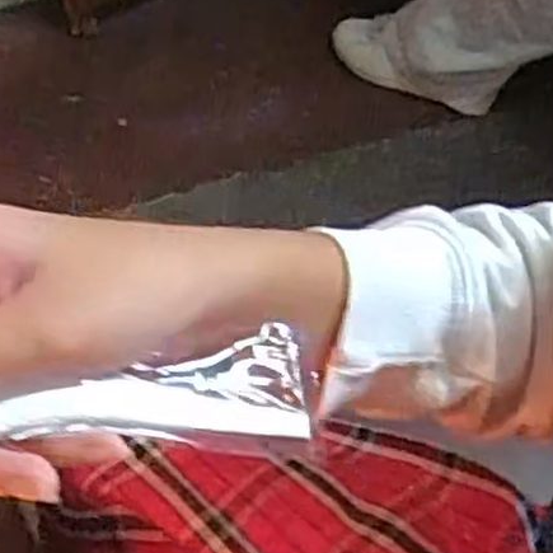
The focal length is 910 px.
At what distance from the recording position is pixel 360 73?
53.43 inches

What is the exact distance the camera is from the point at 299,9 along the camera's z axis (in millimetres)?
1320

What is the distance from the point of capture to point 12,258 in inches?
9.95

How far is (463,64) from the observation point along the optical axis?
1.300 metres

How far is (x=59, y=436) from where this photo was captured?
261mm

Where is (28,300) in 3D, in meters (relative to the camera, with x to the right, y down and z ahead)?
(-0.069, 0.007, 0.247)

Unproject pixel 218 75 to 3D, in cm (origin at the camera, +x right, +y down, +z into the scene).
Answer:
(-9.2, -30.8, 138.8)

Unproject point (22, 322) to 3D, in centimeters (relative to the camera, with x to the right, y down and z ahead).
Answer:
(-7.0, 1.3, 24.3)

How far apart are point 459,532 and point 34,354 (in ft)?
1.050

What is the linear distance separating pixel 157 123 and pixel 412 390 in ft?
3.636

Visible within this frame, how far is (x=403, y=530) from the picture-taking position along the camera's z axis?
500 millimetres

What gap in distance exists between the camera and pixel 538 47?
4.066ft

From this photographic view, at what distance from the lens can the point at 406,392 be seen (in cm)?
37.2

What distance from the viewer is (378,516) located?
506mm
